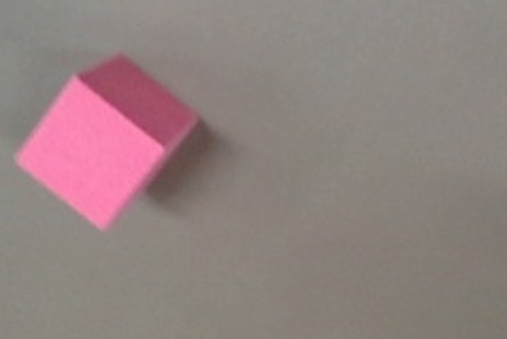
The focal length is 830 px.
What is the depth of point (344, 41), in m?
0.450
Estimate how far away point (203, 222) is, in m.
0.487
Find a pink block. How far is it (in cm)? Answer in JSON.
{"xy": [111, 126], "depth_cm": 41.8}
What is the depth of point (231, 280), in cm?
49.3
